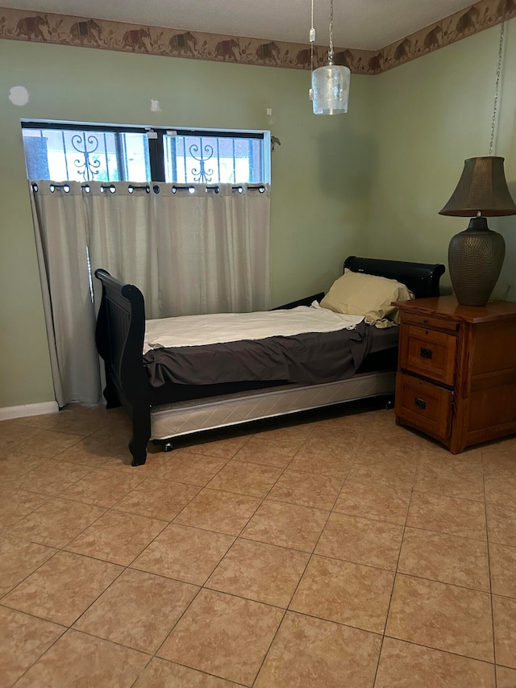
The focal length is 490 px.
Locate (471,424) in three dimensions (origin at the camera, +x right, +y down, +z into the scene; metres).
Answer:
(1.18, 0.45, 2.72)

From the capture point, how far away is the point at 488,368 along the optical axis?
2676 mm

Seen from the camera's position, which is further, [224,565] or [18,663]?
[224,565]

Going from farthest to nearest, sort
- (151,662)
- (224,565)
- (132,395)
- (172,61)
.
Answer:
(172,61)
(132,395)
(224,565)
(151,662)

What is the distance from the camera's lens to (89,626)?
1618mm

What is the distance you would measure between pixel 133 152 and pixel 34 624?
9.66ft

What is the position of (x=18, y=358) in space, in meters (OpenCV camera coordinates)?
(-1.62, 0.10, 3.34)

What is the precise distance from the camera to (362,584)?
70.2 inches

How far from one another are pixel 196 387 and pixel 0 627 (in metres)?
1.41

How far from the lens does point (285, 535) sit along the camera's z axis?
2.06 meters

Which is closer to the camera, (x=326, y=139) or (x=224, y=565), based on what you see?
(x=224, y=565)

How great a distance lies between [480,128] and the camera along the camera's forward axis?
10.1 ft

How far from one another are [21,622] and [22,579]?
22 cm

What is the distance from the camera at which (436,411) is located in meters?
2.78

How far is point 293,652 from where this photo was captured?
151 cm

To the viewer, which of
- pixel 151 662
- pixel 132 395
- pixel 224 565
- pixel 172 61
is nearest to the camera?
pixel 151 662

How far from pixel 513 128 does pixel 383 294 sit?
121cm

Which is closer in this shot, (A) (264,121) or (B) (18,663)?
(B) (18,663)

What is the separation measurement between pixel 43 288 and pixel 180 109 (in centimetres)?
155

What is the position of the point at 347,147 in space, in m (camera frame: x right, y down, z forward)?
(0.72, -1.59, 3.97)

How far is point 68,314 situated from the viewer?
3.39 meters

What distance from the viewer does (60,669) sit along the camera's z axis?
4.79 ft

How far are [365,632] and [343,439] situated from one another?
1.43 m
